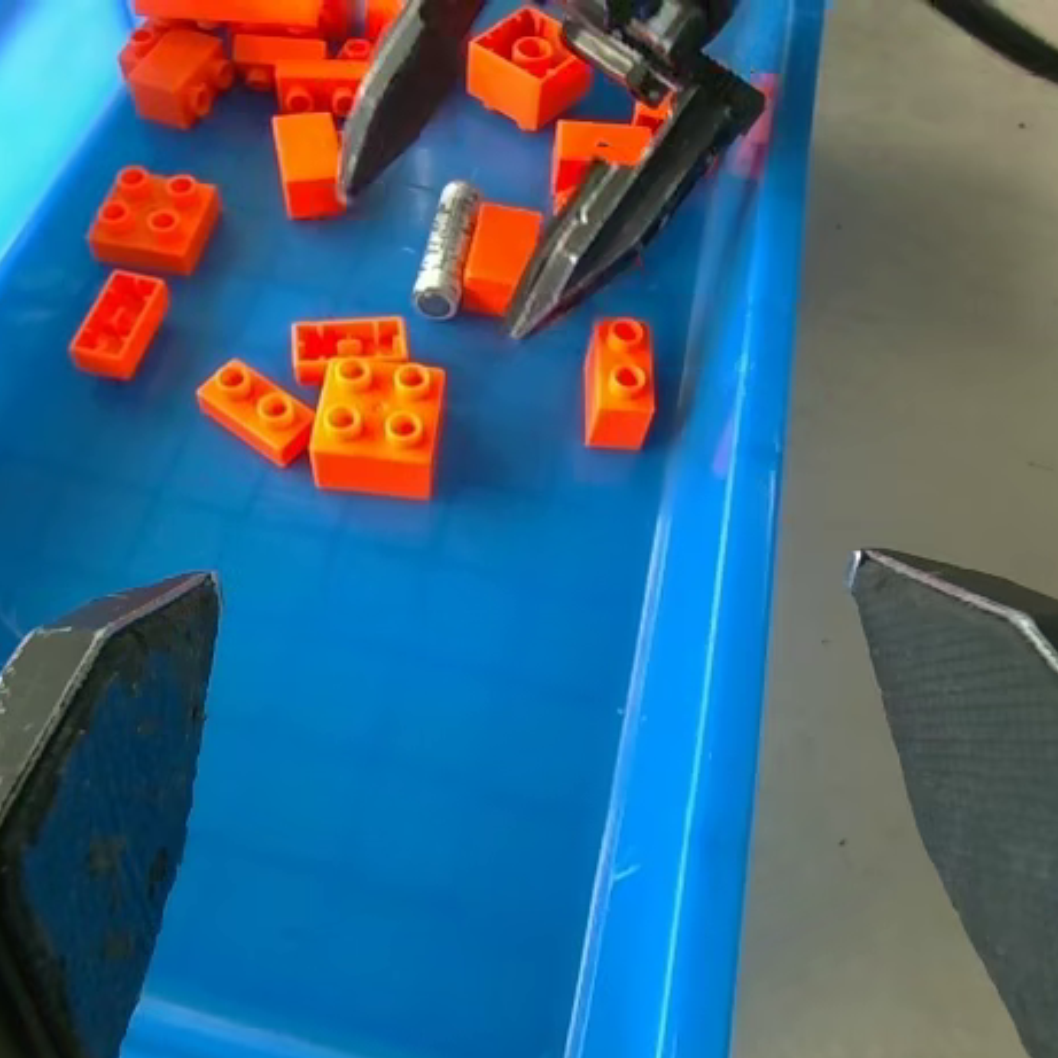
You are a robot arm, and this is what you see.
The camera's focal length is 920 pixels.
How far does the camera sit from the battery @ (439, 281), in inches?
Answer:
about 9.8in
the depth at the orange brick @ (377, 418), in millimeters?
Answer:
about 223mm
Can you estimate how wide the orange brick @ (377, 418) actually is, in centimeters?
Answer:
about 3.0cm
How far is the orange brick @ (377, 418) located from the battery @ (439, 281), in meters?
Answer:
about 0.051m
